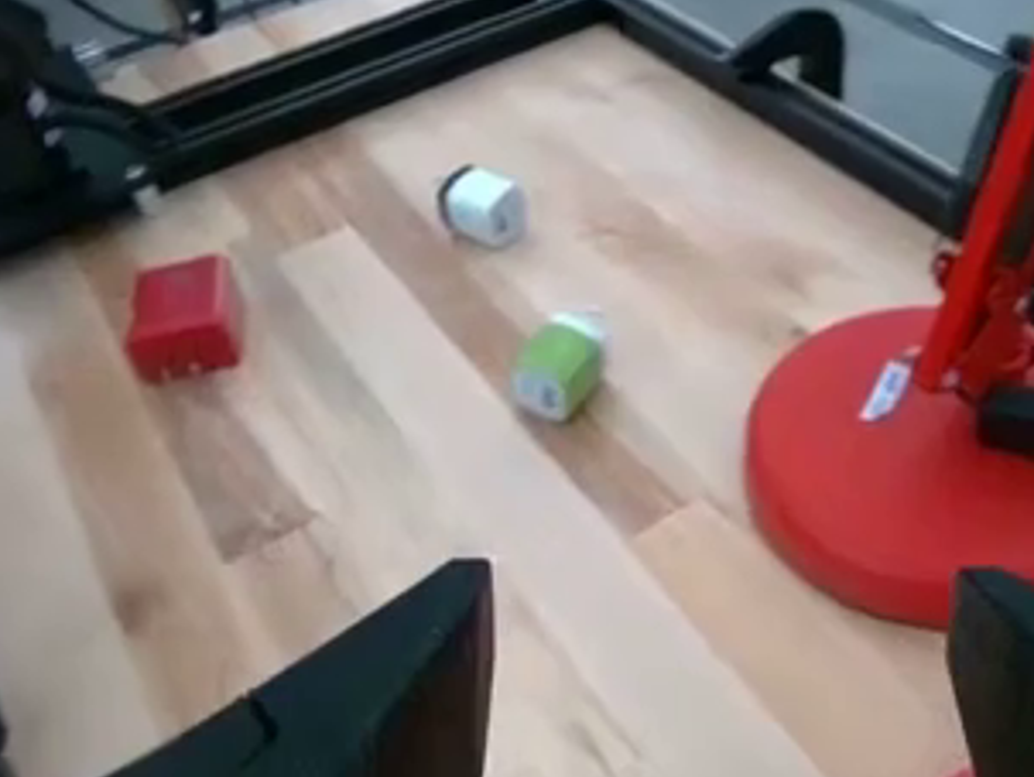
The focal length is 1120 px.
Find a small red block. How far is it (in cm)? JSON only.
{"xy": [183, 340], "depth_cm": 50.5}
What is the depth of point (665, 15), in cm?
70.7
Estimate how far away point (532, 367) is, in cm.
46.2
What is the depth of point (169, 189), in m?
0.636
